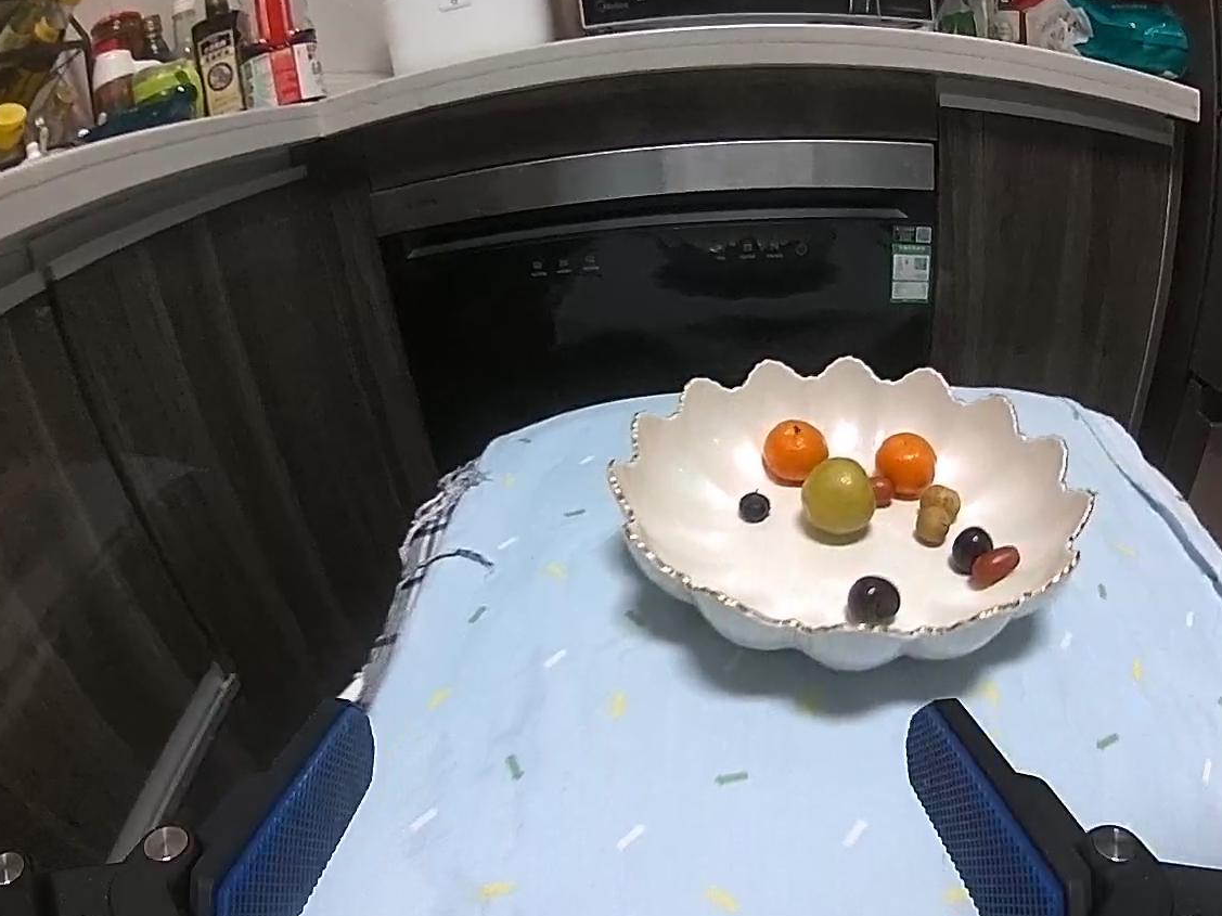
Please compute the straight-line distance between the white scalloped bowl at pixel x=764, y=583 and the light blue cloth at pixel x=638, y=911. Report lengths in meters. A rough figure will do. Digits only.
0.20
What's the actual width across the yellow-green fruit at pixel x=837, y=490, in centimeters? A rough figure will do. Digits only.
4
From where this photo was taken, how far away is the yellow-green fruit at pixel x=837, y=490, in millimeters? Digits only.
385
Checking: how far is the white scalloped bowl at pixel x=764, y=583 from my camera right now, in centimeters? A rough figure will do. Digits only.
38
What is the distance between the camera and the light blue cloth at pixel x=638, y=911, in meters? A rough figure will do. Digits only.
0.23
